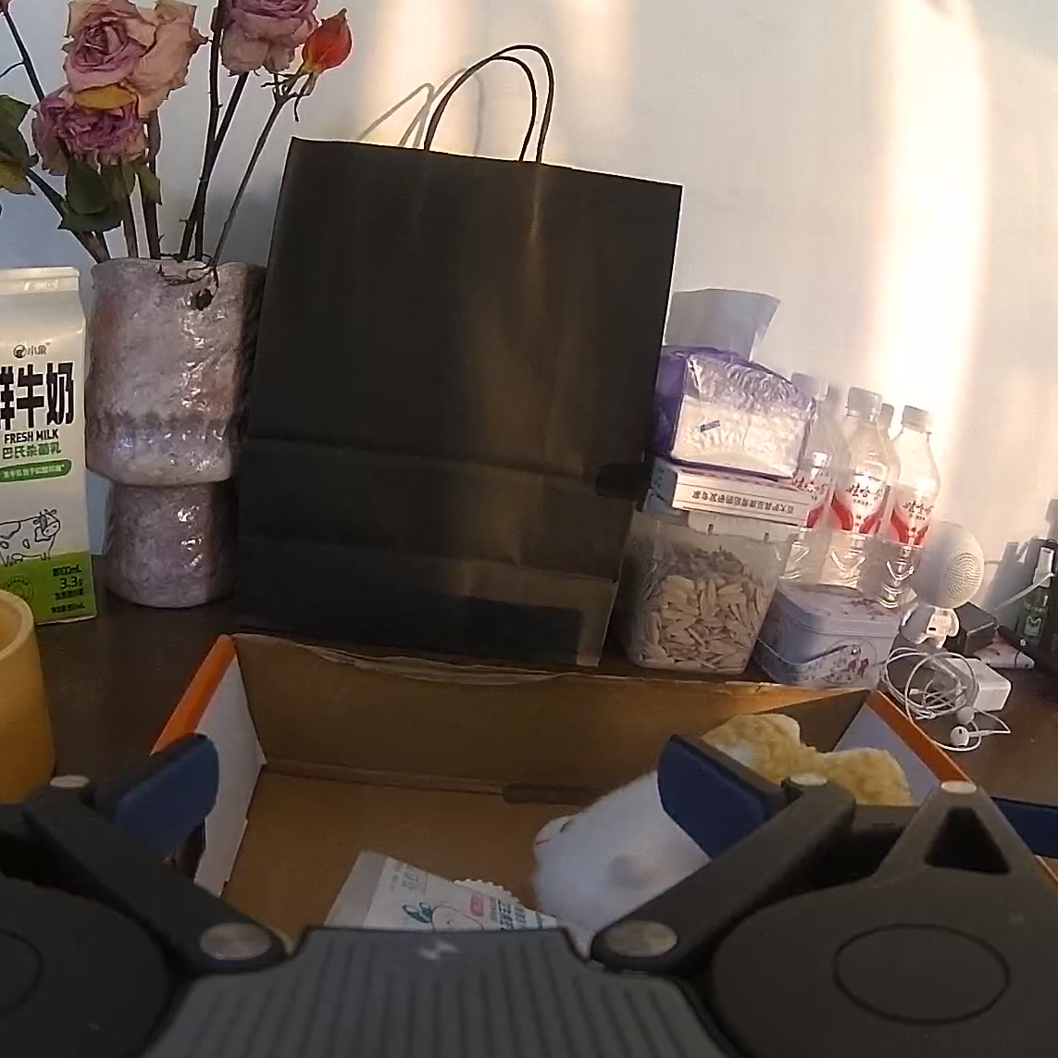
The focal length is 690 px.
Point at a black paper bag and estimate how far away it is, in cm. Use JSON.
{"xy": [462, 321], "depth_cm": 40.8}
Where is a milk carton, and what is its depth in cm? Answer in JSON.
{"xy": [30, 317], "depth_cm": 34.9}
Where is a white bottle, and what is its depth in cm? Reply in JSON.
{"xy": [868, 463], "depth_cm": 50.5}
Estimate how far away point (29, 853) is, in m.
0.077
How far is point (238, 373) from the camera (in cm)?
43.1
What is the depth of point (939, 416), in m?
0.527
